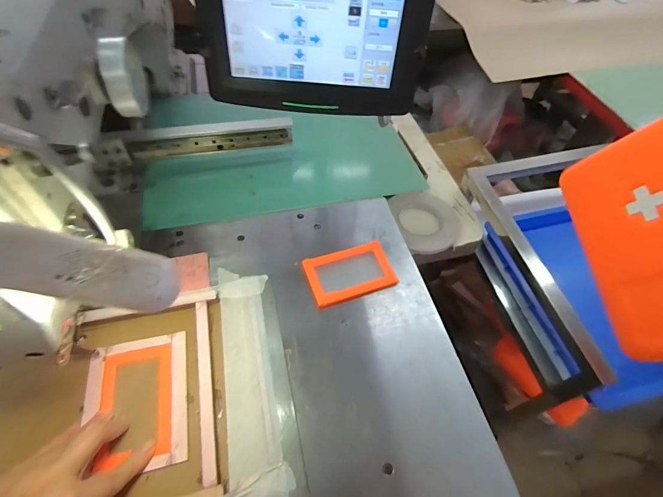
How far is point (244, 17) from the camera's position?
1.044ft

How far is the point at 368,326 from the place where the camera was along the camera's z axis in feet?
1.342

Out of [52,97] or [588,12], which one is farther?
[588,12]

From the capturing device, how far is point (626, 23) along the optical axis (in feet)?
3.592

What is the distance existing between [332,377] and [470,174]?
0.476 m

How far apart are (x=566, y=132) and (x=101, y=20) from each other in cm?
190.0

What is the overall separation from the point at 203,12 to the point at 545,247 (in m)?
0.703

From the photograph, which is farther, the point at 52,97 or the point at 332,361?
the point at 332,361

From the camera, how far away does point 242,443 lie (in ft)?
1.082

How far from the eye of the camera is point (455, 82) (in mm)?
1123

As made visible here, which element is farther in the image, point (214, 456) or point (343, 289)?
point (343, 289)

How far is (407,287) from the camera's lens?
443 mm

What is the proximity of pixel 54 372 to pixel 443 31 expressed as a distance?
1.177 metres

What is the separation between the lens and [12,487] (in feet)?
0.799

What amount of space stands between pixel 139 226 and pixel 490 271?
597 millimetres

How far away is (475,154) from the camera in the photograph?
1.085m

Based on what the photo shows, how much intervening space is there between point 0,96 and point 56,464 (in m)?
0.252

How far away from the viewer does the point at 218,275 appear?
0.434 m

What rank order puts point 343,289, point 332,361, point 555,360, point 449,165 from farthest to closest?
point 449,165, point 555,360, point 343,289, point 332,361

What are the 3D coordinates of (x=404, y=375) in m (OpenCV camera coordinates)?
(0.076, 0.132, 0.373)

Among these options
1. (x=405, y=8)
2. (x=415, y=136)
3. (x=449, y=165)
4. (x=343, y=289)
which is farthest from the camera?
(x=449, y=165)

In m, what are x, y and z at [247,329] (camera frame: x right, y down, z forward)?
(-0.093, 0.089, 0.395)

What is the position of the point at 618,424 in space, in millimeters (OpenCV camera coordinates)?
(810, 497, 1013)
